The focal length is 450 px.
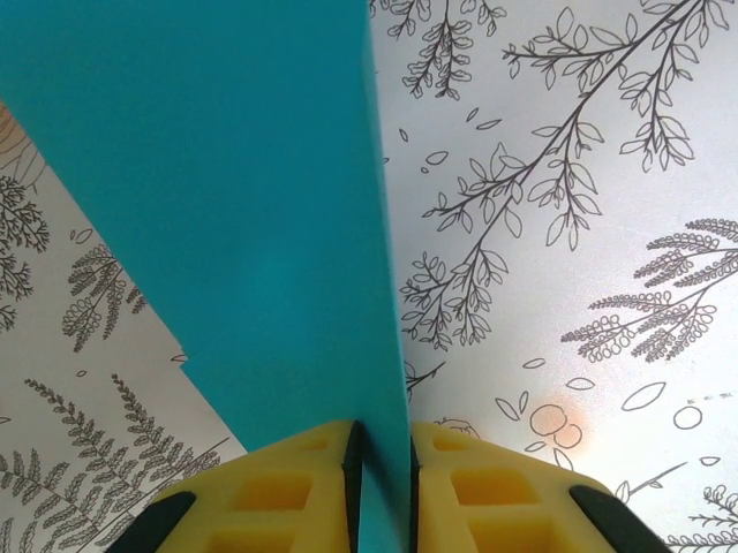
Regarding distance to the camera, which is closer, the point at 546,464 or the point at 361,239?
the point at 546,464

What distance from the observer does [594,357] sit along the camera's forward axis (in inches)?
4.27

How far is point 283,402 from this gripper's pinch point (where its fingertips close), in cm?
3.0

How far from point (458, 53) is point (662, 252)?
6.7cm

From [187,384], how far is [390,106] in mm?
91

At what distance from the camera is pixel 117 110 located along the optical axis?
100 millimetres

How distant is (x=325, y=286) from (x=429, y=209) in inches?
1.24

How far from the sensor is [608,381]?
109 millimetres

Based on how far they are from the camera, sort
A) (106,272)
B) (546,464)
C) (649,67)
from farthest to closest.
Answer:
(106,272), (649,67), (546,464)

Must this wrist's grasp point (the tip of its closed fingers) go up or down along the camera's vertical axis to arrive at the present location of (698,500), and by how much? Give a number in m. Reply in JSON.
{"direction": "down", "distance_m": 0.020}

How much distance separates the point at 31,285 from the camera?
0.13m

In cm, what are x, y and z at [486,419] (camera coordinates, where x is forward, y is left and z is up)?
(11.4, -2.9, -3.6)

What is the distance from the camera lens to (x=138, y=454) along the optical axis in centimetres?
12.8

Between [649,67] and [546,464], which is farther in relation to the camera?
[649,67]

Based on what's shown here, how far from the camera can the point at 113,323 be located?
125 mm

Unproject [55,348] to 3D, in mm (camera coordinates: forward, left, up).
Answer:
(128, 91, -21)

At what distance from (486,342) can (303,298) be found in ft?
0.15

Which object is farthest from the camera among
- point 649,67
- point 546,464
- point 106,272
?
point 106,272

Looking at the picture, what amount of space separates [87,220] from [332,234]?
2.87 inches

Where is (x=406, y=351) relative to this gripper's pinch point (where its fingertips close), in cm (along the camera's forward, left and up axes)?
(2.1, -0.7, 1.5)

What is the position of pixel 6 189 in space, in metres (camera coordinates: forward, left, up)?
(0.124, 0.103, 0.025)

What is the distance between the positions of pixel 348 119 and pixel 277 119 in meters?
0.02

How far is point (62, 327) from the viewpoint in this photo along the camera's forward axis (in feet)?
0.42

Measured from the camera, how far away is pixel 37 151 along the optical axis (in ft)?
0.40

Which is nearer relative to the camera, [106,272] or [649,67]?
[649,67]

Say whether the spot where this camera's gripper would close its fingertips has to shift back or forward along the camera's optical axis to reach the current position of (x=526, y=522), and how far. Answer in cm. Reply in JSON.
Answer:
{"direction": "back", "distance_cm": 3.7}

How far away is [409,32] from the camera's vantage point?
10.6 cm
